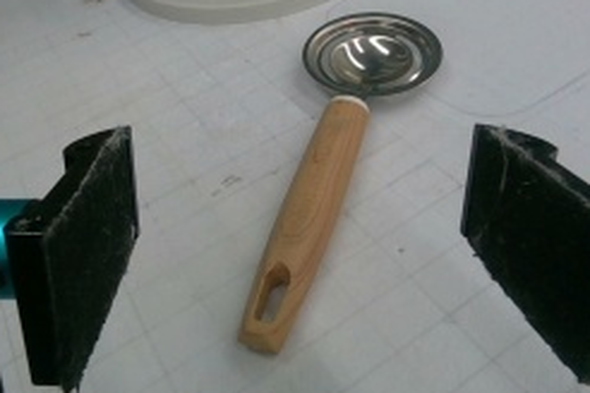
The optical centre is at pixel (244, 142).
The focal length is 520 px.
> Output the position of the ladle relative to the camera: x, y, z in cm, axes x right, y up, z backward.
(6.8, 4.9, -27.9)
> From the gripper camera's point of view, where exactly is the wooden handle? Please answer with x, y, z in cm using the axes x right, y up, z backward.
(2.6, -2.5, -20.4)
